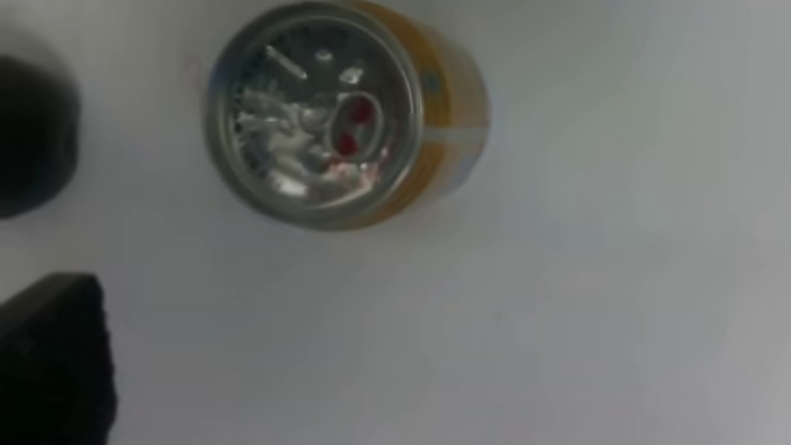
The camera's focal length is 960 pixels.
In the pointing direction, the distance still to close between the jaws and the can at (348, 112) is 12.6 centimetres.
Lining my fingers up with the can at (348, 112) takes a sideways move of 3.9 centimetres to the left.
